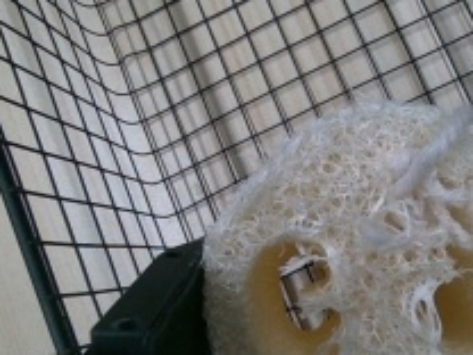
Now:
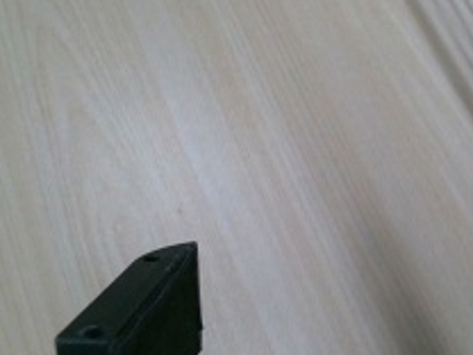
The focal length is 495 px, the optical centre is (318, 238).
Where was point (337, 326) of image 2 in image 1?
out of view
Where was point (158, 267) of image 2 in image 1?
on the gripper
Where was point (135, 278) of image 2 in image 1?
on the gripper
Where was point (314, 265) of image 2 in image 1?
out of view
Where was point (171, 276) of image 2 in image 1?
on the gripper
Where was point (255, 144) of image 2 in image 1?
out of view
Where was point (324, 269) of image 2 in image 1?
out of view
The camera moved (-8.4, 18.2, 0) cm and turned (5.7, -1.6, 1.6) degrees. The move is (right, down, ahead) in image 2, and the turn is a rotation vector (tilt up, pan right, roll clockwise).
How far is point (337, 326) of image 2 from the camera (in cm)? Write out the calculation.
Match in image 1: out of view, so can't triangulate
Depth by eye ≈ 17.2 cm
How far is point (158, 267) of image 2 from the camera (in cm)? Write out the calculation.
Match in image 1: it moves with the camera, so can't triangulate
Depth by eye ≈ 8.8 cm
